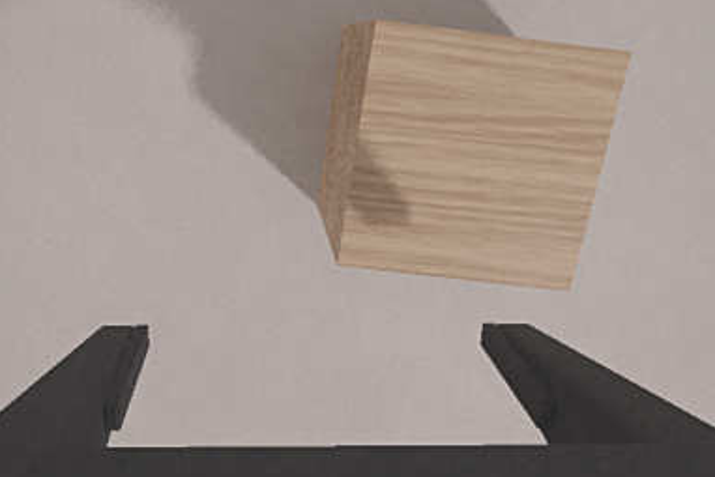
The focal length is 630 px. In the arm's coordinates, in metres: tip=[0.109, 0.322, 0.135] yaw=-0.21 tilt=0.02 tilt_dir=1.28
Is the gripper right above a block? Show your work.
Block: at (465, 152)
Where the gripper would land: (293, 219)
Offset right in the image ≈ 0.035 m
Offset up in the image ≈ 0.030 m
Image right, in the arm's axes = (cos(yaw), sin(yaw)) = (cos(-0.21), sin(-0.21)) = (0.978, -0.208)
Image up, in the arm's axes = (-sin(yaw), cos(yaw)) = (0.208, 0.978)
Move = offset right × image right + offset up × image up = 0.035 × (0.978, -0.208) + 0.030 × (0.208, 0.978) = (0.040, 0.022) m
Target = tip + move = (0.109, 0.322) + (0.040, 0.022) = (0.149, 0.344) m
Length of the move = √(0.040² + 0.022²) = 0.046 m
Lined up (within 0.02 m)? 0.046 ≥ 0.02, so no
